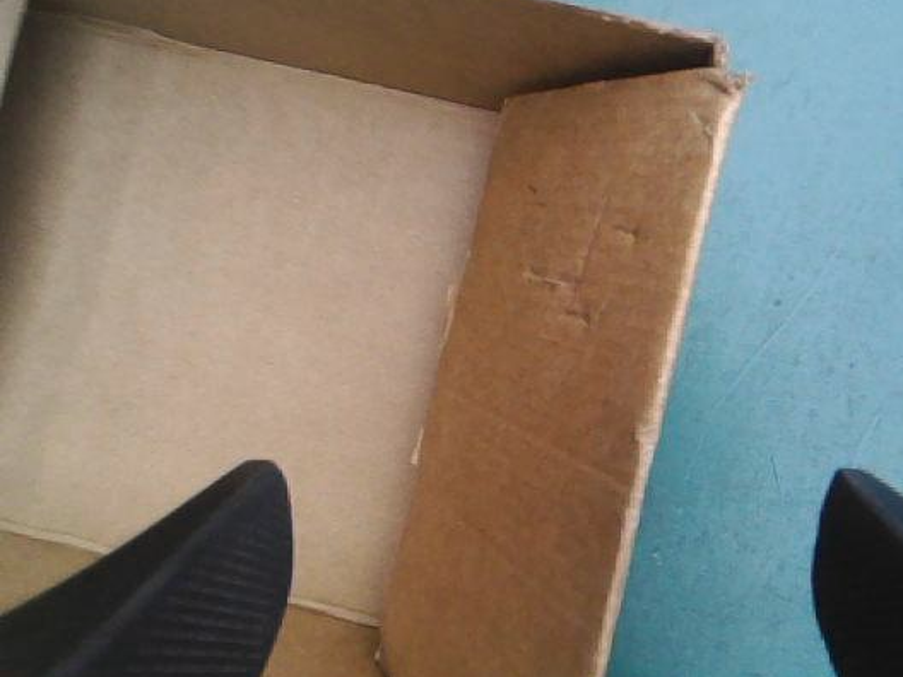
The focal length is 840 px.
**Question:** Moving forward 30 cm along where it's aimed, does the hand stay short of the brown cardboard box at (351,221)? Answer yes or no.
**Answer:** no

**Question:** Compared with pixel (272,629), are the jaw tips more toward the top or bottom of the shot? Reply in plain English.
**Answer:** The jaw tips are nearer the top of the shot than pixel (272,629).

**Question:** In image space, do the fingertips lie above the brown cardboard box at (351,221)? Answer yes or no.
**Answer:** No.

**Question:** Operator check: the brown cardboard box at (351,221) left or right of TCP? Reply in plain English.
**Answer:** Measured against the claw, the brown cardboard box at (351,221) lies left.

